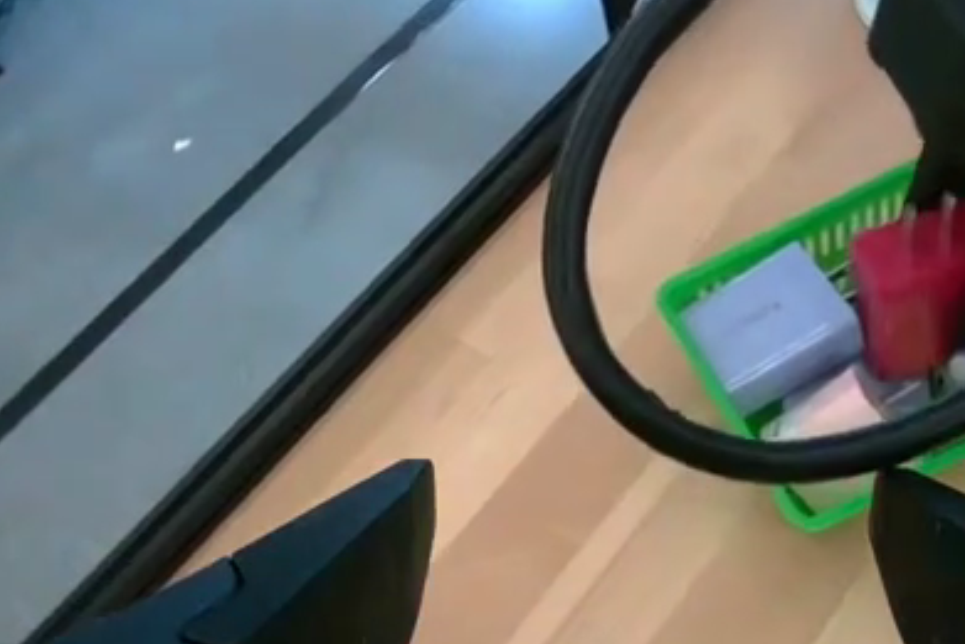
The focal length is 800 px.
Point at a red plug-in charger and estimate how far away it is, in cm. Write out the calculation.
Location: (926, 262)
Opposite edges: (923, 214), (945, 357)
Span in pixels = √((945 − 923)² + (357 − 214)²) = 145 px
Real span ≈ 5.0 cm
Depth = focal length × real span / span in pixels = 800 × 5.0 / 145 = 27.6 cm
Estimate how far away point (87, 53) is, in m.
2.21
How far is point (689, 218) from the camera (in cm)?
40.2
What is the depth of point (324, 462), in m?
0.38
